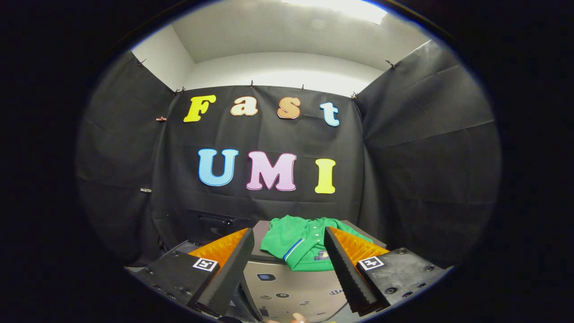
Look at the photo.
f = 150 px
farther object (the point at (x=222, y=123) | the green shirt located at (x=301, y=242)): point at (x=222, y=123)
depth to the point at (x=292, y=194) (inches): 40.6
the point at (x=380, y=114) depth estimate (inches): 35.5
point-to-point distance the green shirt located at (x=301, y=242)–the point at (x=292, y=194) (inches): 27.3
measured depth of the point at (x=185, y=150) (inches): 38.5
